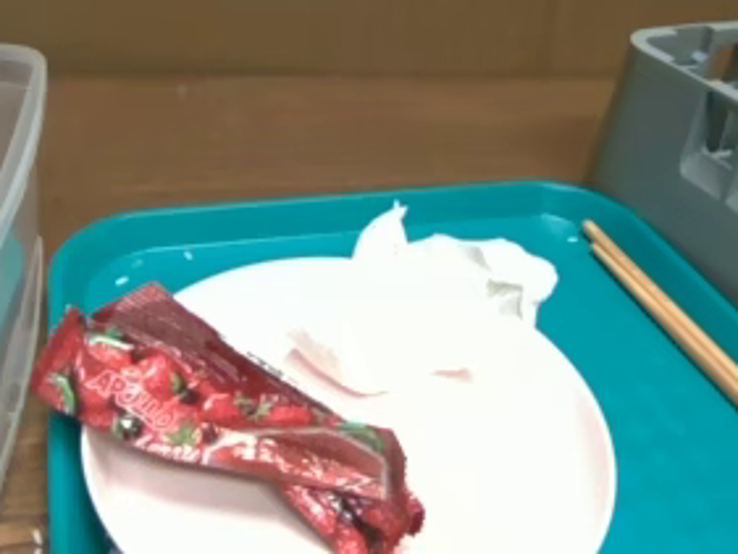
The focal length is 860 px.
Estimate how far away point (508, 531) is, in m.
0.287
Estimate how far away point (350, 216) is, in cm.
44.6
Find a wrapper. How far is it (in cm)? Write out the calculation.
Pixel: (232, 424)
Opposite edges: (64, 324), (422, 523)
Apparent size = √((422 - 64)² + (523 - 324)²) = 410 px
Actual size ≈ 13.6 cm
Depth = focal length × actual size / apparent size = 860 × 13.6 / 410 = 28.5 cm
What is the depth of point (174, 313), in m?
0.293
